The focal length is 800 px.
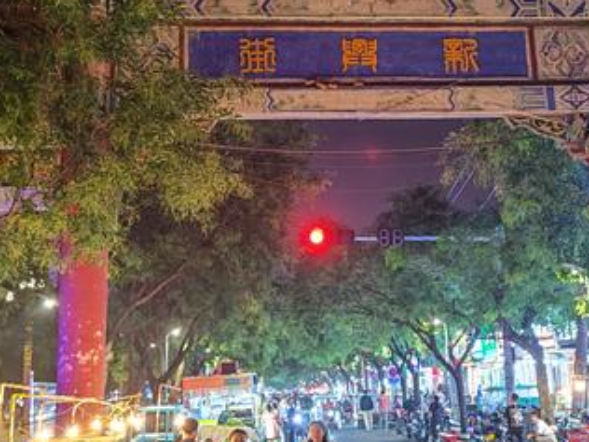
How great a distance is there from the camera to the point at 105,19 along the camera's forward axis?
11.7 meters

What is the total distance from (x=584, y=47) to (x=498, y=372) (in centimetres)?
5837

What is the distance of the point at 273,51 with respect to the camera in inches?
636

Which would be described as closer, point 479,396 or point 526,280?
point 526,280

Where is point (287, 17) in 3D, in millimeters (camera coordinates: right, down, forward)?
(-122, -4124, 16203)

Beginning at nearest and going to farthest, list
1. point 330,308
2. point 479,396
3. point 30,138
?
point 30,138
point 330,308
point 479,396

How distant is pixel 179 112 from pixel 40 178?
2606mm

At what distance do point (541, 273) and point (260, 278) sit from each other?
32.9ft

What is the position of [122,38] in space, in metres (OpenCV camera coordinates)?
(-2.42, -2.58, 11.42)

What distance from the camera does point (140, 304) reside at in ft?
96.4

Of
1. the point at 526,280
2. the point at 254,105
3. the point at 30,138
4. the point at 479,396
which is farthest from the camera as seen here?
the point at 479,396

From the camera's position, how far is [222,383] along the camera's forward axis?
112 ft

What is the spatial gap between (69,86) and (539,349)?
77.7ft

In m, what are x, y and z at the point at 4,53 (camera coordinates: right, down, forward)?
(-3.87, -2.25, 10.96)

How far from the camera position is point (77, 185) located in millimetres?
11234

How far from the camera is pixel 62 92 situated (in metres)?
11.8

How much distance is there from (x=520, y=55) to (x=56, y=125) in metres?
9.56

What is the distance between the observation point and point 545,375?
31464 mm

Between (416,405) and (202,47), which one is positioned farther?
(416,405)

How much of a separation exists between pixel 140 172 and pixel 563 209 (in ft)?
48.5

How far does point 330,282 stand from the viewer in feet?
136

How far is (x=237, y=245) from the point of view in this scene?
2818cm
